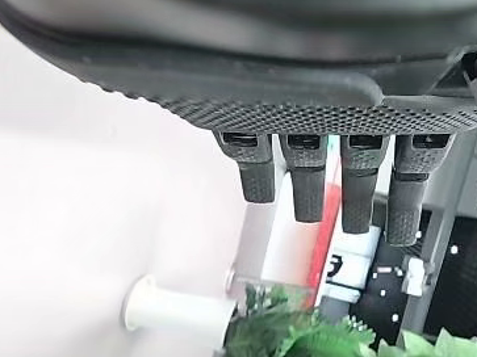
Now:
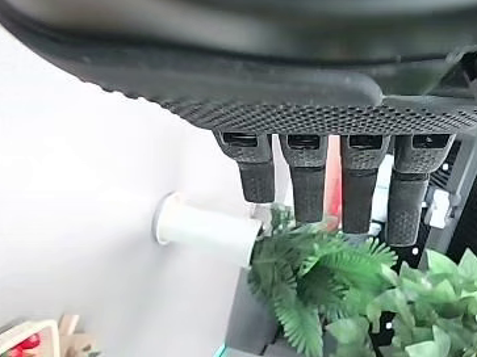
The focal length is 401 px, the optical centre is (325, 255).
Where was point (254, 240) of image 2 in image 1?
[228, 322]
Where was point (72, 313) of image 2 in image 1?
out of view
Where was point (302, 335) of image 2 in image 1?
out of view
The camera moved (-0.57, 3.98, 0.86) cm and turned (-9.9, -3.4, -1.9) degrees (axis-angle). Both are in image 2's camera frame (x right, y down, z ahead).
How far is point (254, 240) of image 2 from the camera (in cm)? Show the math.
In image 1: (228, 322)
Lens distortion: small
Corrected for the turn = (228, 322) rotated by (9.9, 3.4, 1.9) degrees = (253, 249)
Shift in y = 249 - 240 = 9 px, too small to triangulate
Estimated depth ≈ 167.3 cm
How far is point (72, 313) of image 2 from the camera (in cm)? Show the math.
In image 1: out of view, so can't triangulate
Estimated depth ≈ 136.1 cm
